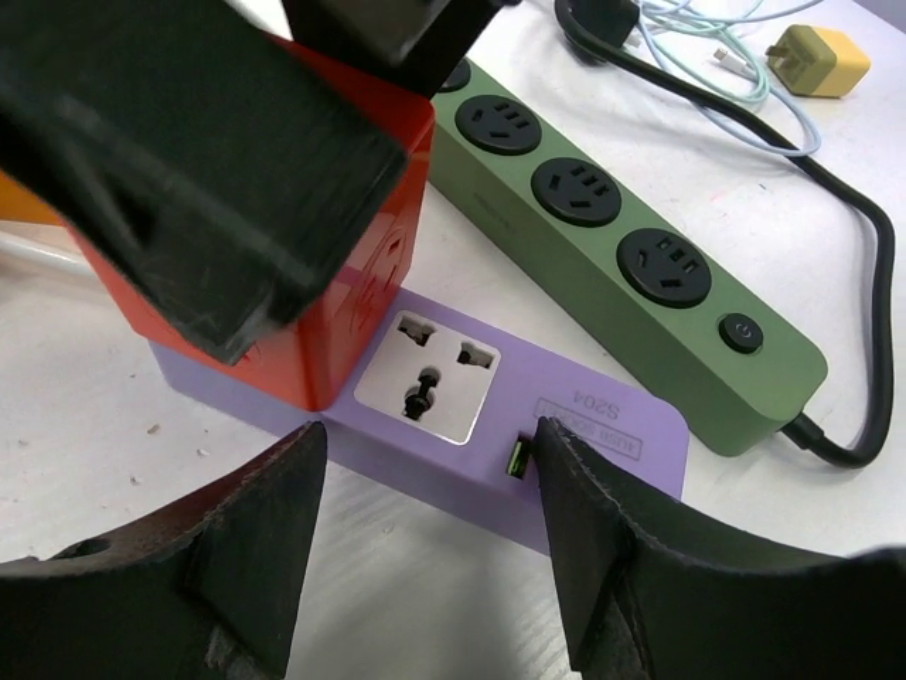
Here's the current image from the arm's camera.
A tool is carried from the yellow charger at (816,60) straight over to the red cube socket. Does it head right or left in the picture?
left
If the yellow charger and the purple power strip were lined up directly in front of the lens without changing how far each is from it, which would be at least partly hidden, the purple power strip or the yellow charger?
the yellow charger
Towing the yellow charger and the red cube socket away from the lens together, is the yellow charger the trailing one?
no
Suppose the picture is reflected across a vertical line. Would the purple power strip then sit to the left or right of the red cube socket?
left
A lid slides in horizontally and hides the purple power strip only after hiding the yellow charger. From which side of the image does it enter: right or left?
right
